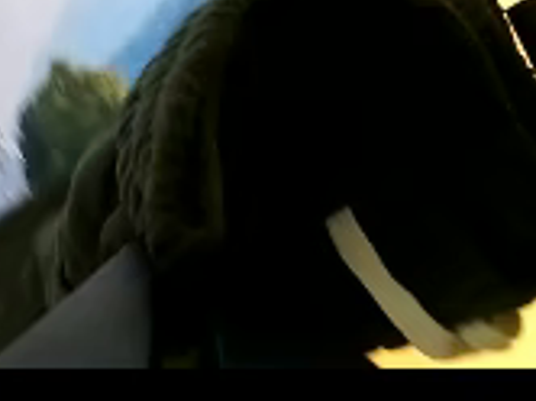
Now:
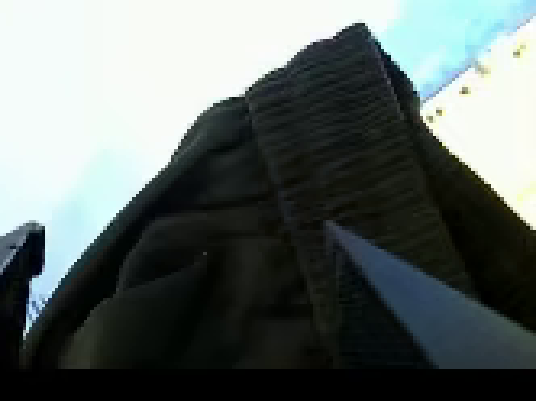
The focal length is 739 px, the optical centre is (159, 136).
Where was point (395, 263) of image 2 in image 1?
on the gripper
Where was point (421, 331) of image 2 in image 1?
on the gripper
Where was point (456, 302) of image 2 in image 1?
on the gripper
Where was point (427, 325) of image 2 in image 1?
on the gripper
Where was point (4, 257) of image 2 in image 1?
on the gripper
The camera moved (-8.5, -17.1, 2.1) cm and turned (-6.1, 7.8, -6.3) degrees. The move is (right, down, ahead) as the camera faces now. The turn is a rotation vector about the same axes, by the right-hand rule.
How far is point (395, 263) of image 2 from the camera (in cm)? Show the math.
Match in image 1: it moves with the camera, so can't triangulate
Depth ≈ 14.2 cm
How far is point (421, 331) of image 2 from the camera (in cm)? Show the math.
Match in image 1: it moves with the camera, so can't triangulate
Depth ≈ 11.7 cm
